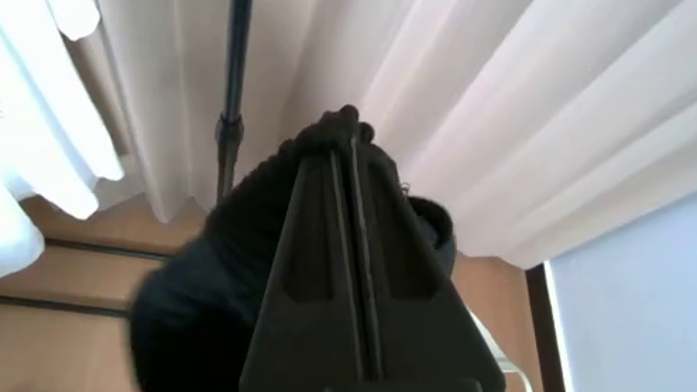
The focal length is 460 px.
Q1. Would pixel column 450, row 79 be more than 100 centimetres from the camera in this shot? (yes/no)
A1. No

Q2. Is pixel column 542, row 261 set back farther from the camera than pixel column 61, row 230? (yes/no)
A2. Yes

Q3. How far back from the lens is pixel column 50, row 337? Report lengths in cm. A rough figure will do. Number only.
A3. 110

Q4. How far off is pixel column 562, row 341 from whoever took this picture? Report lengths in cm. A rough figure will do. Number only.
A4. 137

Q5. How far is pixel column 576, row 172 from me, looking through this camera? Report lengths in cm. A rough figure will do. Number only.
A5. 103

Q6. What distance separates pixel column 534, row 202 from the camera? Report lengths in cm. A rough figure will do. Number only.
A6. 117

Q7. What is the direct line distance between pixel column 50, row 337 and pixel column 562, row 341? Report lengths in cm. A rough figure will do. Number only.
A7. 137

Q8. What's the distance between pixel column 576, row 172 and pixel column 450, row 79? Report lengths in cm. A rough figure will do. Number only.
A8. 44

